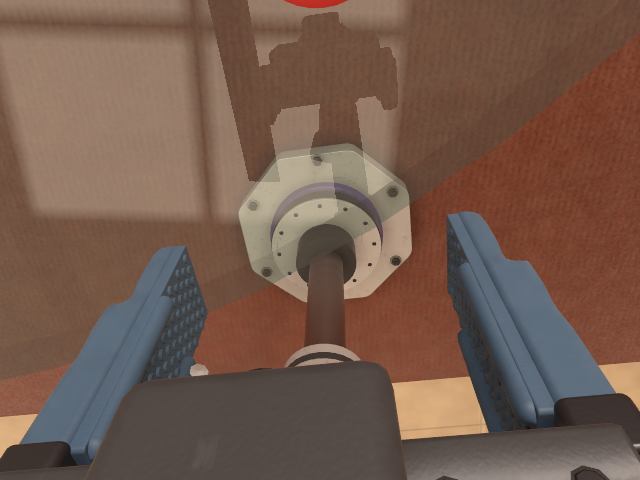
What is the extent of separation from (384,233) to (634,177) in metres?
0.52

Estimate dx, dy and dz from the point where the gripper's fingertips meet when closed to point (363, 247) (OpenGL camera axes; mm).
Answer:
(87, -6, -816)

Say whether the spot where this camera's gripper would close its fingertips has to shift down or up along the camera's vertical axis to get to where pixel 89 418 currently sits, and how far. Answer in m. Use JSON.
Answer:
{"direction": "down", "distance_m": 0.027}

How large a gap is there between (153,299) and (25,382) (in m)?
1.47

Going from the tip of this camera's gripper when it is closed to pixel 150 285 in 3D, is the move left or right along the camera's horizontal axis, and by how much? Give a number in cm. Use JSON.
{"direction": "left", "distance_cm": 4.7}

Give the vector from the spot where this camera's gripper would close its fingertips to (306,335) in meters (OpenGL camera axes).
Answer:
(-0.020, -0.135, -0.572)

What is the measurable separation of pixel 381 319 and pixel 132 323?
1.11 m

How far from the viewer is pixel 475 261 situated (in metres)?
0.12

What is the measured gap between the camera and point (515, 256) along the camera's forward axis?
1.10 m

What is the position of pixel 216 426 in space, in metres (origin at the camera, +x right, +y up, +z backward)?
(-0.011, -0.019, -0.050)

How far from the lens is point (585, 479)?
0.201ft

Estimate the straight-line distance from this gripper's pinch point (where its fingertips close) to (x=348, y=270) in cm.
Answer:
77.8

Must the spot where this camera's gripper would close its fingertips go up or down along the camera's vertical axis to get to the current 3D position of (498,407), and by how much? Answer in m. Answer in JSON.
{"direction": "down", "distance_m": 0.029}

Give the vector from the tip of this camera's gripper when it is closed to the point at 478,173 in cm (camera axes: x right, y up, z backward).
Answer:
(32.7, 14.6, -84.4)

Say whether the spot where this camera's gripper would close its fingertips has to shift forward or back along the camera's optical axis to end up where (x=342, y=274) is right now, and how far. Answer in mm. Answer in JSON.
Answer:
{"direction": "forward", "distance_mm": 723}

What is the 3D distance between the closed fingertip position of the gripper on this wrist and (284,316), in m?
1.06

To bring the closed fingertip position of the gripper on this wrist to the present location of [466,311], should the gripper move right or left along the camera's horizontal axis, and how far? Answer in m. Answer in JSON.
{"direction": "right", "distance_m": 0.040}

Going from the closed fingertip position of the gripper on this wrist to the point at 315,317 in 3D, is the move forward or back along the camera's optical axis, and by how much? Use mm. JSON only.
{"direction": "forward", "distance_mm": 588}

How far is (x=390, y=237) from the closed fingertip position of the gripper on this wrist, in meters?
0.89

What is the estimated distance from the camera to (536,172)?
3.277 feet
